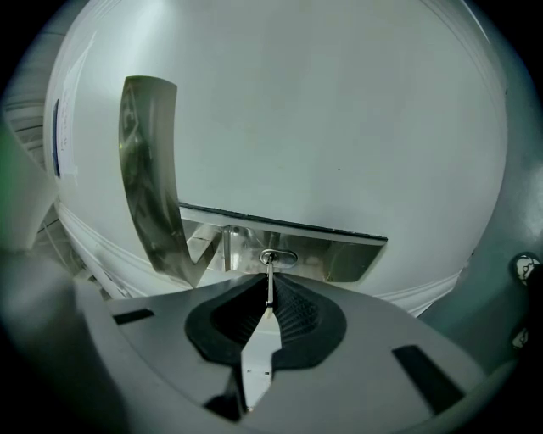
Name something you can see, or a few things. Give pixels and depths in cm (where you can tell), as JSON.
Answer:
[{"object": "lever handle", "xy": [149, 186]}, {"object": "keyhole", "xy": [277, 258], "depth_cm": 13.6}, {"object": "steel lock plate", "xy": [348, 252]}, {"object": "thin metal key", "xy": [270, 275]}]

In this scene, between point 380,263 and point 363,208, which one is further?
point 380,263

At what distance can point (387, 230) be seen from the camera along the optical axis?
0.119m

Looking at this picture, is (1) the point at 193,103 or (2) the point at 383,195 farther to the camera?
(2) the point at 383,195

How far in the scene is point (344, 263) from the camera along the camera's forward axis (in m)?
0.133

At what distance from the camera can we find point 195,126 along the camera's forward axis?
0.087 metres

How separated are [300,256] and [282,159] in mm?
103

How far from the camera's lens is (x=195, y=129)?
0.289 feet

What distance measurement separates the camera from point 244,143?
93 millimetres

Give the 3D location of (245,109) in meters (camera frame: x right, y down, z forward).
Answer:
(-0.019, -0.080, 0.082)

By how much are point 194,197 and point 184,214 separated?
0.024 m

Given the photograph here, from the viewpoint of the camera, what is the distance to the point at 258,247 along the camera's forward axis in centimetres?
13.3

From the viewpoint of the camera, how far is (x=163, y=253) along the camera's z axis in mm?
68

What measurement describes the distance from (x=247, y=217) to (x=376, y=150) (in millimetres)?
133

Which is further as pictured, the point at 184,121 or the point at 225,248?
the point at 225,248

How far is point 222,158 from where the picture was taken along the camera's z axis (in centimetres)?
9.9

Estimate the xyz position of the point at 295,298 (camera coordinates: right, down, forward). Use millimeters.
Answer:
(16, 53, 70)

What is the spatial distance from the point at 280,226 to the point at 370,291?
214 mm
